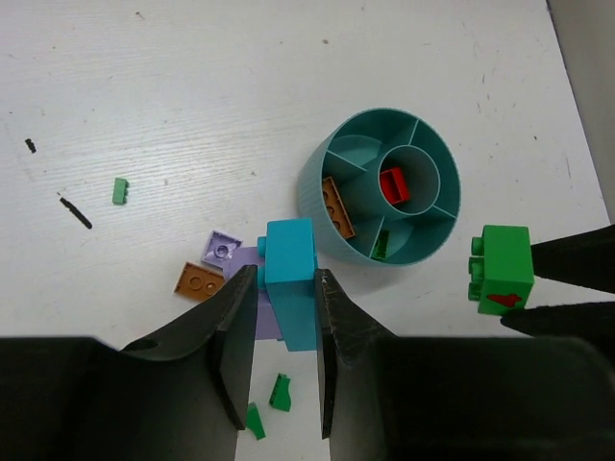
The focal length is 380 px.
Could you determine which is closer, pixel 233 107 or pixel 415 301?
pixel 233 107

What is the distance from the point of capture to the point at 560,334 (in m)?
0.165

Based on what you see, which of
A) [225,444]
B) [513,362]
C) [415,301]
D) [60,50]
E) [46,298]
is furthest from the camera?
[415,301]

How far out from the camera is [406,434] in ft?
0.111

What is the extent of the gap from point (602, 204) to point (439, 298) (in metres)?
0.330

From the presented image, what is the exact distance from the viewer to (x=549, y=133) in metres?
0.548

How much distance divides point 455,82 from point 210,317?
52.2cm

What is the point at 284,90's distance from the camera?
42.8cm

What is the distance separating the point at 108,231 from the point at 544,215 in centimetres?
55.7

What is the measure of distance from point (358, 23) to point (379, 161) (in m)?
0.248

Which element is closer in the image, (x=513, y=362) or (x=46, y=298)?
(x=513, y=362)

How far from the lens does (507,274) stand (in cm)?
16.4

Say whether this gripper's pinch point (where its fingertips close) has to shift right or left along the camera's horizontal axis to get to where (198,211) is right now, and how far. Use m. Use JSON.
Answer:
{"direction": "left", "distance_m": 0.099}

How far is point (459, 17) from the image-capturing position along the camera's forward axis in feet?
1.698

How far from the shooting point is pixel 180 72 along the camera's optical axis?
394 millimetres

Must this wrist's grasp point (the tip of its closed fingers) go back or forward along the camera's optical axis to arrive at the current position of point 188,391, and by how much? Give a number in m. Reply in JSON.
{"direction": "back", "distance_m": 0.090}

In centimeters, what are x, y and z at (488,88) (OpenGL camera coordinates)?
(26.2, 20.2, -52.0)

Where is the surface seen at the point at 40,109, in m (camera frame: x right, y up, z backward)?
(-0.245, 0.117, -0.351)

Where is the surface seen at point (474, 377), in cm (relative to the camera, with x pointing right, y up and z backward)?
(1.5, -1.2, -3.2)

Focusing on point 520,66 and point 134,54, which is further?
point 520,66

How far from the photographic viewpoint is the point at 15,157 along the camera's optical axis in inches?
13.46

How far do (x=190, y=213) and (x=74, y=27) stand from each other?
21.4cm

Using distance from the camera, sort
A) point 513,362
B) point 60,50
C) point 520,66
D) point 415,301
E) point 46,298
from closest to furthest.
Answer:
1. point 513,362
2. point 46,298
3. point 60,50
4. point 415,301
5. point 520,66

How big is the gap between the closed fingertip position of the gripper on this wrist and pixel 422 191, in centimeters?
24.1

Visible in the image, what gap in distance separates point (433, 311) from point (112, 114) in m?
0.418

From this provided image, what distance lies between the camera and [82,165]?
35.8 centimetres

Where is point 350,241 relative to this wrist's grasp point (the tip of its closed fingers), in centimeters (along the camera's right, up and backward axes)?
(5.7, 0.9, -24.0)
